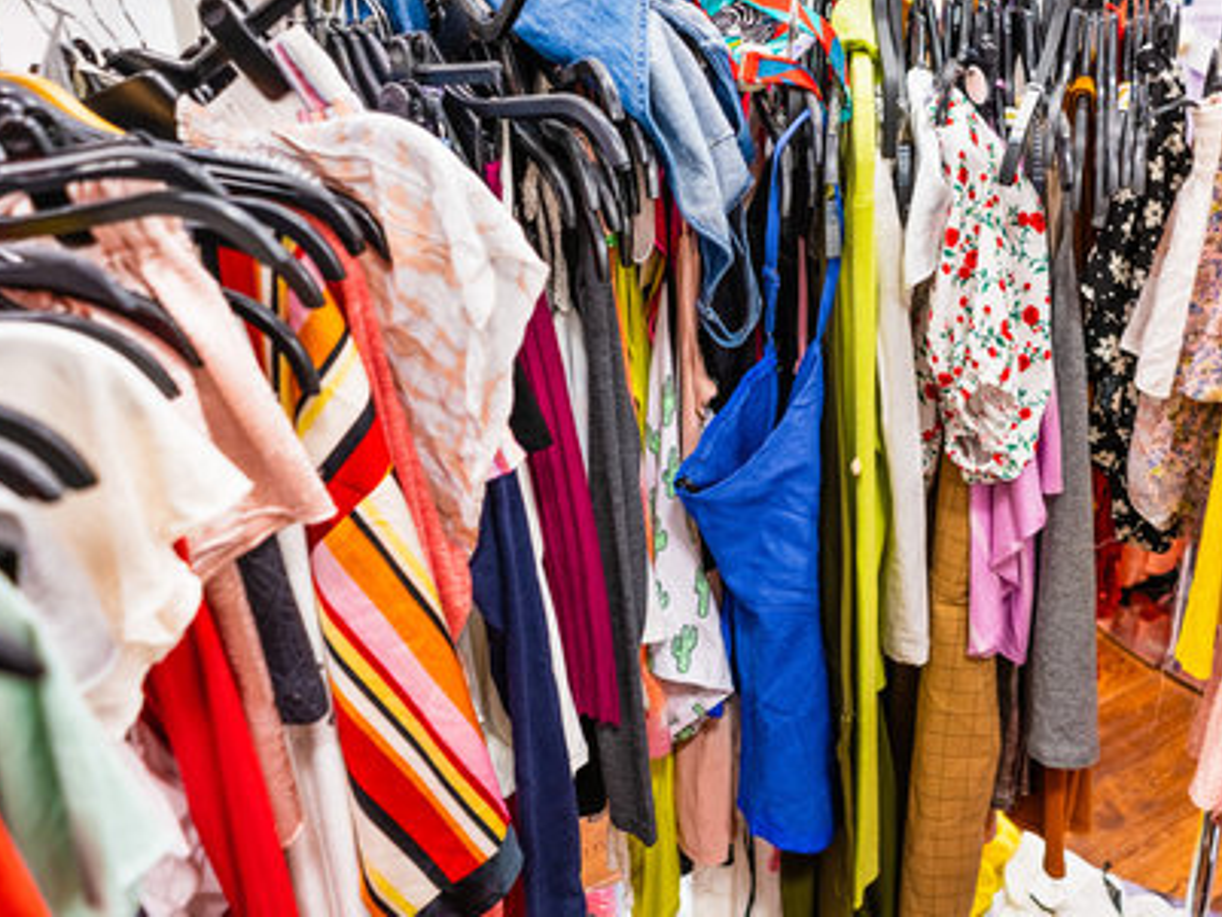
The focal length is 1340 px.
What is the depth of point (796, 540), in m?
1.915
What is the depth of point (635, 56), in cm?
160.0
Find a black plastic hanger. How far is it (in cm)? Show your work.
Position in the image: (297, 196)
Opposite edges: (190, 150), (385, 239)
Size in pixels = sqrt((385 - 190)^2 + (239 - 150)^2) = 214 px
Physical size ≈ 18.6 cm
Distance = focal length * physical size / size in pixels = 1340 * 18.6 / 214 = 116.5 cm
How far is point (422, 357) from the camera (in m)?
1.307
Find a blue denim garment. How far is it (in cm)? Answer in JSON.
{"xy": [595, 31], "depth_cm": 159.1}
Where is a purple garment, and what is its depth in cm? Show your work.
Position in the image: (571, 531)
Opposite edges: (540, 300), (598, 720)
Size in pixels = sqrt((598 - 540)^2 + (720 - 300)^2) = 424 px
Physical size ≈ 52.0 cm
Distance = focal length * physical size / size in pixels = 1340 * 52.0 / 424 = 164.3 cm
